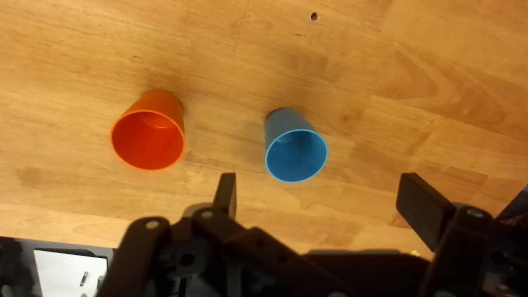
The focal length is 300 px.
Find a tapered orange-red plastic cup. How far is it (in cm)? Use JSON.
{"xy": [148, 130], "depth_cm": 40.6}
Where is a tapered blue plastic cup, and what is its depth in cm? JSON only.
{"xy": [295, 145], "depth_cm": 42.9}
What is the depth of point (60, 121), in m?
0.393
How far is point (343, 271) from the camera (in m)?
0.086
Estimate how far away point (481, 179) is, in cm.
54.2
